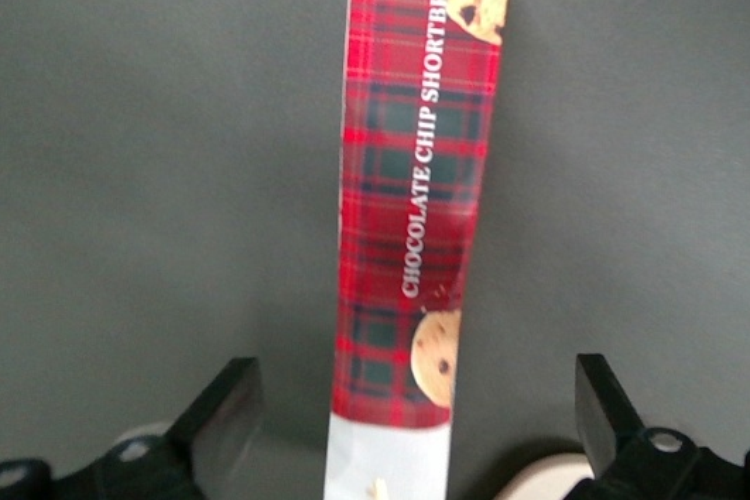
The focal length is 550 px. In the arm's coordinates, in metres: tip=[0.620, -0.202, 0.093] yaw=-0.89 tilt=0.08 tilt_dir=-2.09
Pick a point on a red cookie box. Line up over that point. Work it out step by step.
Red cookie box: at (415, 202)
Where the gripper would land: (414, 358)
Gap right in the picture ≈ 0.003 m
Gap up in the picture ≈ 0.049 m
Picture right, in the arm's axes = (cos(yaw), sin(yaw)) = (cos(-0.89), sin(-0.89)) = (0.629, -0.777)
Picture up, in the arm's axes = (-sin(yaw), cos(yaw)) = (0.777, 0.629)
Move = gap right × picture right + gap up × picture up = 0.003 × (0.629, -0.777) + 0.049 × (0.777, 0.629) = (0.040, 0.028) m
Goal = tip + move = (0.620, -0.202) + (0.040, 0.028) = (0.660, -0.174) m
Length of the move = √(0.040² + 0.028²) = 0.049 m
Lined up before moving (within 0.02 m)? 0.049 ≥ 0.02, so no
